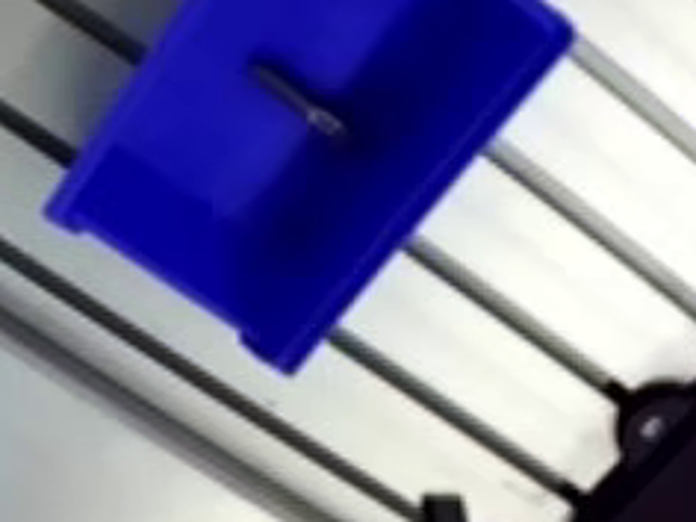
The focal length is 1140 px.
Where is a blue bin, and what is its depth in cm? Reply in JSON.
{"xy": [349, 16], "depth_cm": 39.4}
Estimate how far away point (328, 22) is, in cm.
39.5
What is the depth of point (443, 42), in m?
0.391
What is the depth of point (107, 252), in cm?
44.3
